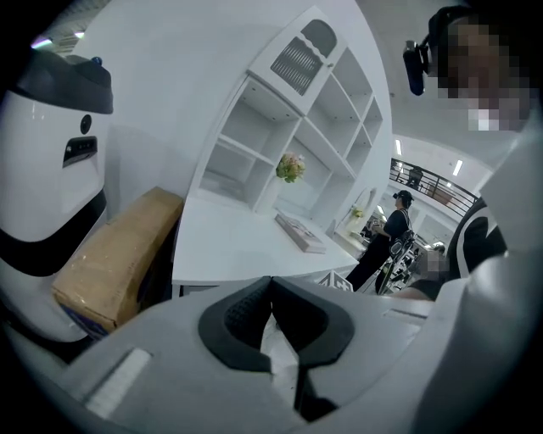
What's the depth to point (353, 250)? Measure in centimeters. ~137.1 centimeters
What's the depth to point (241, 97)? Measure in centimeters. ~49.2 centimeters
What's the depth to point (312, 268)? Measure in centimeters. ~42.5 centimeters
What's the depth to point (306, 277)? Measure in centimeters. ~41.0 centimeters
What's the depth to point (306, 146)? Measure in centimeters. ~83.8 centimeters
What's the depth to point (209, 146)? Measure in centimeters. ~40.3 centimeters
